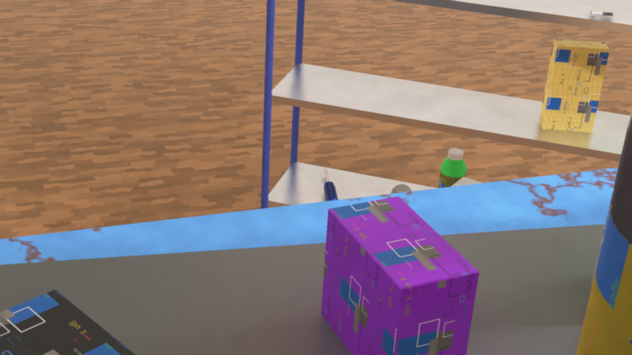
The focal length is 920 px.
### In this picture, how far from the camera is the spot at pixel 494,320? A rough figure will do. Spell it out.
five hundred sixty-three millimetres

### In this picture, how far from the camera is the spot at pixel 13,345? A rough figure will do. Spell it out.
four hundred eighty-four millimetres

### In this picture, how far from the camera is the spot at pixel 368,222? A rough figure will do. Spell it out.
five hundred twelve millimetres

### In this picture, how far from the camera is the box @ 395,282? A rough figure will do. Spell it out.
four hundred sixty-two millimetres

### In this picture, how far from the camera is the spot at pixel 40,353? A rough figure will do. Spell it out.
four hundred eighty millimetres

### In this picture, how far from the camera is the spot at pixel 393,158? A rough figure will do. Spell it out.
two thousand five hundred seventy-six millimetres

